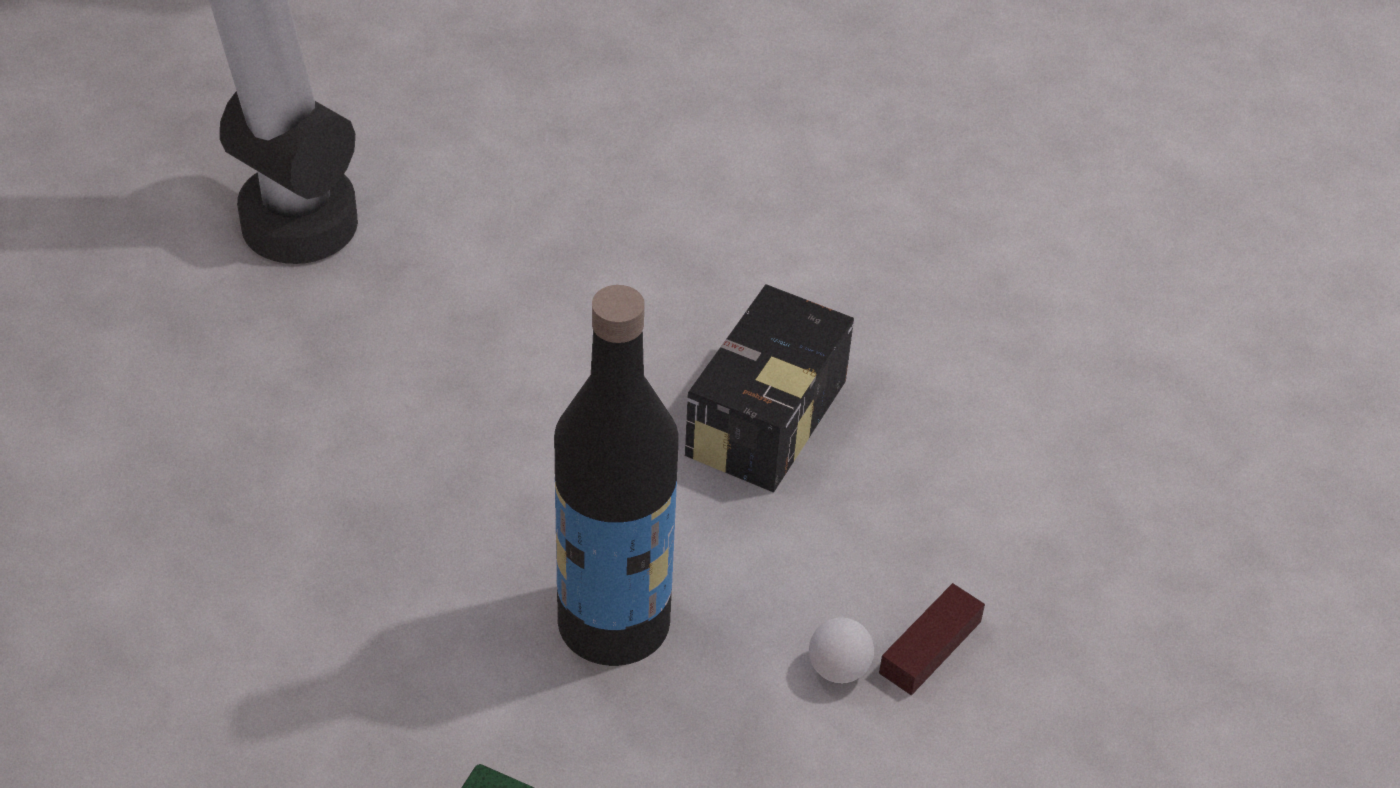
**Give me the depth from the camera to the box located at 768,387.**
1.47 metres

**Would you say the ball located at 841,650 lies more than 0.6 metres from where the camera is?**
Yep

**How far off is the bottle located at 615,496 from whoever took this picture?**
1.26 metres

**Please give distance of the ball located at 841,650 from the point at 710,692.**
0.09 metres

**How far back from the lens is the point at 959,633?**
1.40 metres

